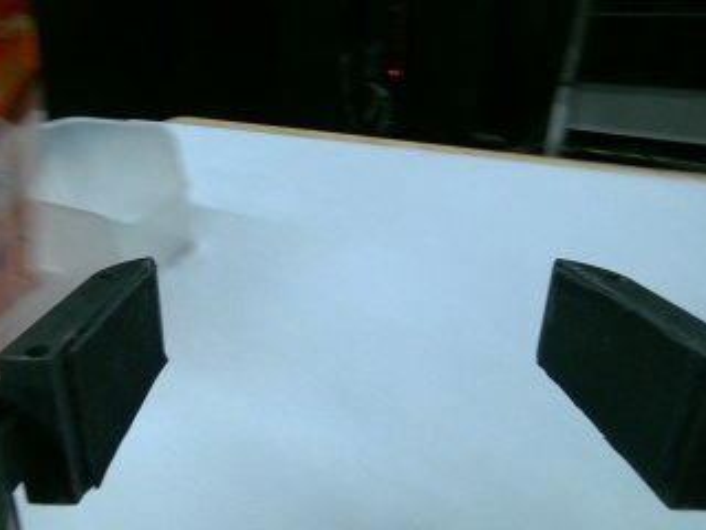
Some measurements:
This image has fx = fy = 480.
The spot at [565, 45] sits 1.54m from the camera.
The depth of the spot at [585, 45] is 1.51m.
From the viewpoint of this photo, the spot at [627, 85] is 1.53m away.
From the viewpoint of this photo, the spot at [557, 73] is 1.59m away.
